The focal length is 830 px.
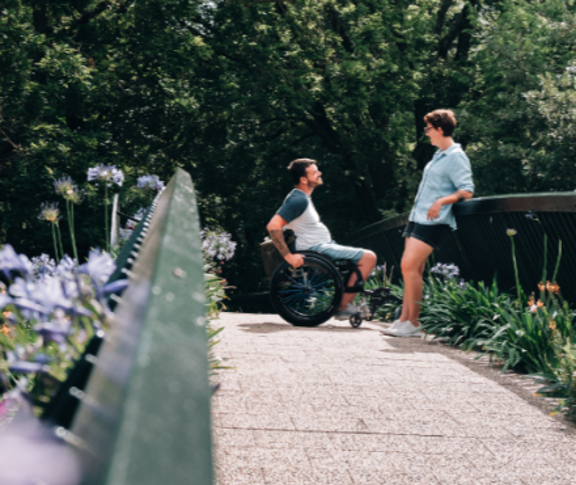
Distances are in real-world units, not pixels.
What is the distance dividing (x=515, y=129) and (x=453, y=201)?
1199cm

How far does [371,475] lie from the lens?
3075 mm

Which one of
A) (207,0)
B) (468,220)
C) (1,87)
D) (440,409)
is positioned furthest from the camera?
(207,0)

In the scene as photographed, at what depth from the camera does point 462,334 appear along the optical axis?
6.72m

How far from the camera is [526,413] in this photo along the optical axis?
163 inches

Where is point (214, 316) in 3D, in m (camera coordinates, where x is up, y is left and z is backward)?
(-0.45, 0.45, -5.11)

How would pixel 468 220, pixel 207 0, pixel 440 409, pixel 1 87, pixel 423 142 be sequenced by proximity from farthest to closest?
1. pixel 423 142
2. pixel 207 0
3. pixel 1 87
4. pixel 468 220
5. pixel 440 409

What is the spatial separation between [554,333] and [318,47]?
15.0 metres

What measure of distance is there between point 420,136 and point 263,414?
20.2m

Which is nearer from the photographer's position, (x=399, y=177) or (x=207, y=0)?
(x=207, y=0)

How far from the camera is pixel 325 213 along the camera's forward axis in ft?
78.9

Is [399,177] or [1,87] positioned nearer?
[1,87]

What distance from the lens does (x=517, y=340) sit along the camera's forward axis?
17.8 feet

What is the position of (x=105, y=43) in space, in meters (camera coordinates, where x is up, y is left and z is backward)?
(4.09, 3.76, -17.04)

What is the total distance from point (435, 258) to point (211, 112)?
11161 mm

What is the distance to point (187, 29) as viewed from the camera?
17665 millimetres

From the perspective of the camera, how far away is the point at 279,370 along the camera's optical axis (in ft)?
16.1

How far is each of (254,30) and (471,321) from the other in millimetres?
12745

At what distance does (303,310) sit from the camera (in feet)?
25.3

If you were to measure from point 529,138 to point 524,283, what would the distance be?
38.3ft

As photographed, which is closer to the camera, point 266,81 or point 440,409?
point 440,409

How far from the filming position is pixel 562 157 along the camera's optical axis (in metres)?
17.1

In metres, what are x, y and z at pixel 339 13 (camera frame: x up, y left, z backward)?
(5.37, -1.22, -19.42)
